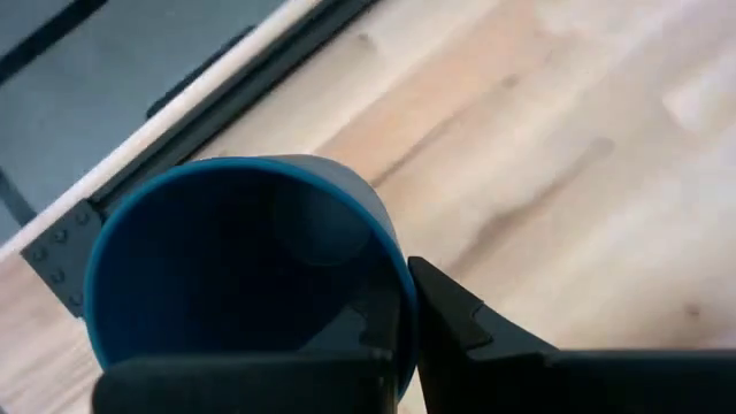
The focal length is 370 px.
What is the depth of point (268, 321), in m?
0.139
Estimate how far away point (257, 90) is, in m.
0.258
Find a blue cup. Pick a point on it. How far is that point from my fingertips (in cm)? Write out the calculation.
Where the fingertips would meet: pixel (405, 275), depth ≈ 11.0 cm
Blue cup: pixel (242, 246), depth ≈ 15.5 cm
Ahead = object depth - fingertip depth = 15.5 - 11.0 = 4.5 cm
Right of the fingertips ≈ -6.4 cm
Down from the fingertips ≈ -0.4 cm
Total distance = √(ahead² + right² + down²) = √(4.5² + (-6.4)² + (-0.4)²) = 7.8 cm
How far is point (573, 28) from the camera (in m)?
0.265
